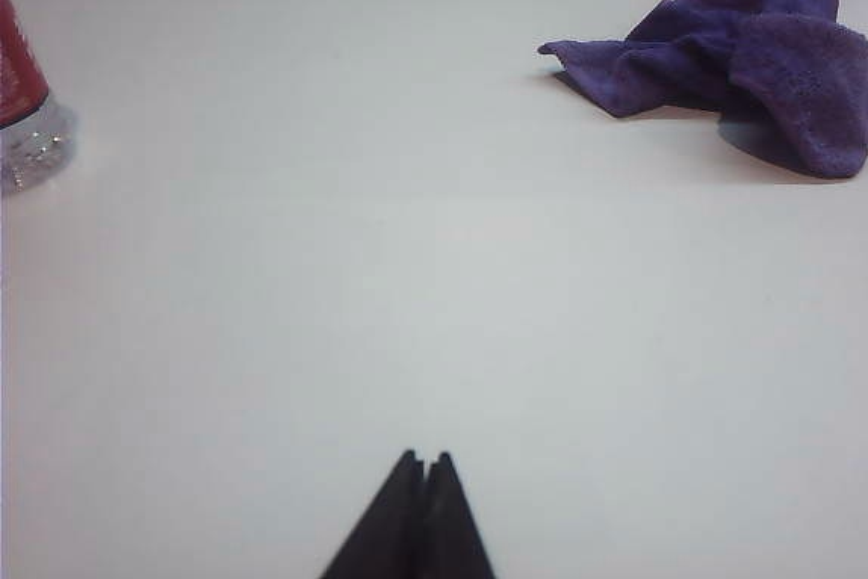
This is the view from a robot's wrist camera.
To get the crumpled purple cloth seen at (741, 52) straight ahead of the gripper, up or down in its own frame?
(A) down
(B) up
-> A
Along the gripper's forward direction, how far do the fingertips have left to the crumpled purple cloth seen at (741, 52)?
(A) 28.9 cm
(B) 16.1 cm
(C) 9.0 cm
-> A
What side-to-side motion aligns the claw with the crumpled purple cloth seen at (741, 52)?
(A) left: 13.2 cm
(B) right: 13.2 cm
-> B
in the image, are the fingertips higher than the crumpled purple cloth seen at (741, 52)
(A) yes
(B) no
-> B
